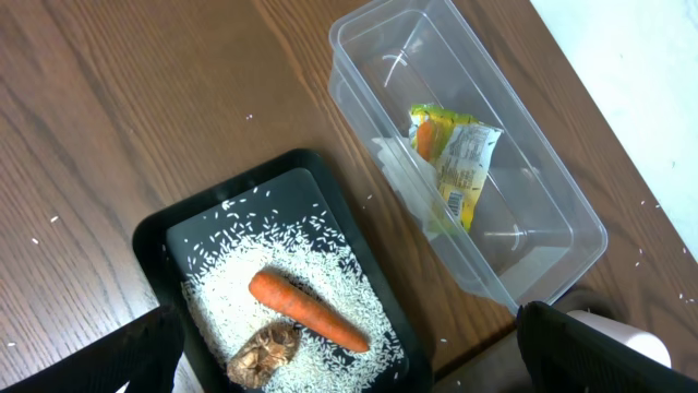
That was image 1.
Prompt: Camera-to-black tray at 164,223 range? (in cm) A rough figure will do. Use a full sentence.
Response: In this image, the depth of the black tray at 164,223 is roughly 33 cm.

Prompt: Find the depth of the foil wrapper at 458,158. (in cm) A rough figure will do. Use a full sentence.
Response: Seen from the camera, the foil wrapper at 458,158 lies at a depth of 39 cm.

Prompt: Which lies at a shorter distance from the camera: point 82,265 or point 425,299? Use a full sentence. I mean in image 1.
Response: The nearer to the camera, of point 82,265 and point 425,299, is point 82,265.

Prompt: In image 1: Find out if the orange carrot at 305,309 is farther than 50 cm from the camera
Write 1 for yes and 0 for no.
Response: 0

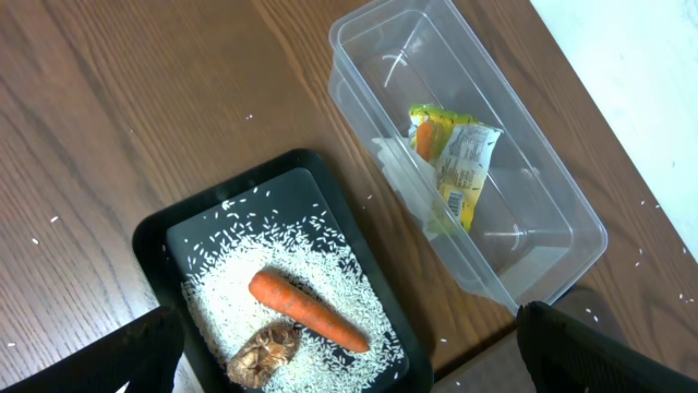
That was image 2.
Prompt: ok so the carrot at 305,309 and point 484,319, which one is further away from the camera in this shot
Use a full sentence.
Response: Between the carrot at 305,309 and point 484,319, the more distant from the lens is point 484,319.

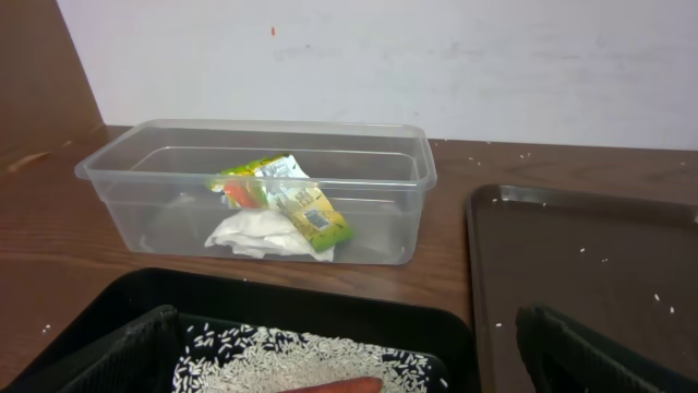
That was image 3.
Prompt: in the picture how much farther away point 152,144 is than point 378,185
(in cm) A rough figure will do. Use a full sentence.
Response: The depth offset of point 152,144 relative to point 378,185 is 12 cm.

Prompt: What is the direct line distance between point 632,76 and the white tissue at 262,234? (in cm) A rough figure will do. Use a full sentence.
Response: Measured in 3D, the distance from point 632,76 to the white tissue at 262,234 is 58 cm.

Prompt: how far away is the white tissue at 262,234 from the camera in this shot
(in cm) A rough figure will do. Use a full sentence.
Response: The range from the camera to the white tissue at 262,234 is 33 cm.

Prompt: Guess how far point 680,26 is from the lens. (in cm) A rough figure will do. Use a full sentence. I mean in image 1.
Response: Point 680,26 is at a depth of 38 cm.

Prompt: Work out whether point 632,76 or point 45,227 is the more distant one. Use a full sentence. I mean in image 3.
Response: As for point 632,76 and point 45,227, the farther away is point 632,76.

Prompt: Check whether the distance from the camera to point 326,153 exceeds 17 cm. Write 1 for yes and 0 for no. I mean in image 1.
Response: 1

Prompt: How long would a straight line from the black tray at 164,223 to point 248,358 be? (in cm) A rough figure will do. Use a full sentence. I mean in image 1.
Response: Going straight from the black tray at 164,223 to point 248,358 covers 15 cm.

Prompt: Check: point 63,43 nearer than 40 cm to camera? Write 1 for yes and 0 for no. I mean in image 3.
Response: 0

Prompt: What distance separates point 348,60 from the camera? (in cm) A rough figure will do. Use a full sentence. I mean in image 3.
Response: The image puts point 348,60 at a depth of 56 cm.

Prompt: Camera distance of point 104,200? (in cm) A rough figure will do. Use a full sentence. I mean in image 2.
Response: The depth at point 104,200 is 34 cm.

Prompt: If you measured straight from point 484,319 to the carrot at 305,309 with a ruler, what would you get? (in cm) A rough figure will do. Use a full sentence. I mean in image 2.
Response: Going straight from point 484,319 to the carrot at 305,309 covers 21 cm.

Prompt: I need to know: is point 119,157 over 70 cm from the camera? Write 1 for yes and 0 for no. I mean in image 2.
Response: 0

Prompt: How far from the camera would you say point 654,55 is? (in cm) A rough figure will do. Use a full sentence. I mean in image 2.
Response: Point 654,55 sits 41 cm from the camera.

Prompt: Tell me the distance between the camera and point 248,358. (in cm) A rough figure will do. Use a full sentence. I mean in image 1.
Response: Point 248,358 appears at a camera distance of 33 cm.

